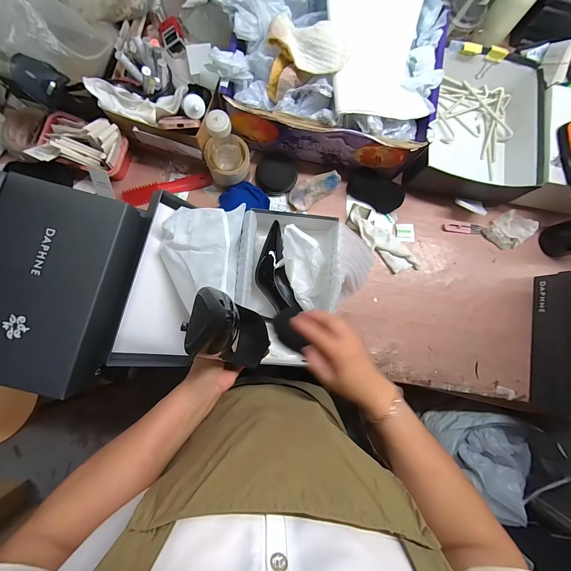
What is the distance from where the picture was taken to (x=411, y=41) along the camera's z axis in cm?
51.9

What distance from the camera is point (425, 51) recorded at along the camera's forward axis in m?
0.51

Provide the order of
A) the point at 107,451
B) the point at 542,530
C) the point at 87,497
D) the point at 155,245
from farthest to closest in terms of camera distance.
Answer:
1. the point at 542,530
2. the point at 155,245
3. the point at 107,451
4. the point at 87,497

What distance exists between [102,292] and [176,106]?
0.39 metres

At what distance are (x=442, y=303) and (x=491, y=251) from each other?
0.18m

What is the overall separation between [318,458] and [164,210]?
485mm

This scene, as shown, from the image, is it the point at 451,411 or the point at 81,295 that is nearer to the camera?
the point at 81,295

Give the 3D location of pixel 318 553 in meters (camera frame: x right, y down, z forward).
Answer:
(0.023, 0.190, 0.191)

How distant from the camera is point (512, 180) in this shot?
628 mm

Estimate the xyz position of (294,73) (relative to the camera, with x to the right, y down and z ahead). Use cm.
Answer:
(1.6, -36.9, 46.7)

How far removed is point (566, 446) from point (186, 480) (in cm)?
98.8

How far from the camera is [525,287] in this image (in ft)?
2.11

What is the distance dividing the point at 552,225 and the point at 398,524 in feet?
2.45

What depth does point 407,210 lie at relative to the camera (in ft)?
2.06

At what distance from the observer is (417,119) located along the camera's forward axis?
52.9cm

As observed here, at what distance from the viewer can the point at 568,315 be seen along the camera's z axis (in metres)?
0.55

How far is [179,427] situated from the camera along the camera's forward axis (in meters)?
0.33

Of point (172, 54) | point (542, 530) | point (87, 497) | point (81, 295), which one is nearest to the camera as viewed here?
point (87, 497)

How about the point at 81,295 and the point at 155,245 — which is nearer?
the point at 81,295

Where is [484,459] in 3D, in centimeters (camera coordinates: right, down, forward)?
(49.8, 43.6, 67.2)

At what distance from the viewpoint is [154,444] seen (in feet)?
1.02

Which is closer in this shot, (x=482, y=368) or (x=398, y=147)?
(x=398, y=147)

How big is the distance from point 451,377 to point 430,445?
0.34m
